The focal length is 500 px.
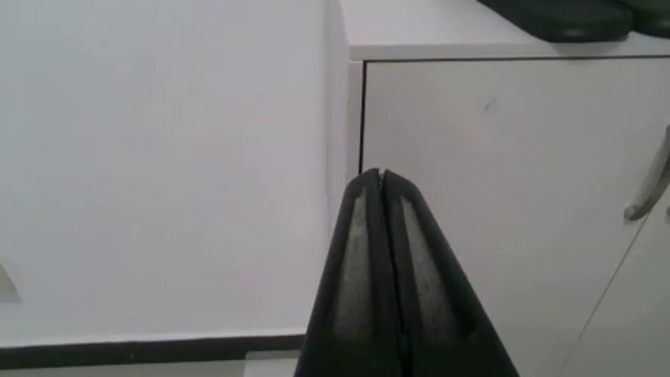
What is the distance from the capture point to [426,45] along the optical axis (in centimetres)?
28.4

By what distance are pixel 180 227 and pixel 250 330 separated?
9.53 inches

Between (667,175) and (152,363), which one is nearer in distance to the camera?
(667,175)

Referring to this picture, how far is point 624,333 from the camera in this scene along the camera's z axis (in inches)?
18.90

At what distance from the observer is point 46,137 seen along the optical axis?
23.23 inches

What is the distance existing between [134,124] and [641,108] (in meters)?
0.51

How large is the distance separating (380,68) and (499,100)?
3.18 inches

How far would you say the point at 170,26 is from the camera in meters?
0.53

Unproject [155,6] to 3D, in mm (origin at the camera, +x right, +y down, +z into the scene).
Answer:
(-185, -187, 520)

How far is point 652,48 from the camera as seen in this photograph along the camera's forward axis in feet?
0.99

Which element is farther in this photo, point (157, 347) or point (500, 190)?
point (157, 347)

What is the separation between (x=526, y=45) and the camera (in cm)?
29.1

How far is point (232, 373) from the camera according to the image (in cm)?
84.3

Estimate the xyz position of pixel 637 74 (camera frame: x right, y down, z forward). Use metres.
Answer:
(0.190, -0.072, 0.312)

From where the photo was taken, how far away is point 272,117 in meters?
0.59

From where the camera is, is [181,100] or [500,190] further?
[181,100]

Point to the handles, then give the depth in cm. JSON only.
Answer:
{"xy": [661, 177], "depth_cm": 34.6}

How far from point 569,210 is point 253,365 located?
2.111 ft
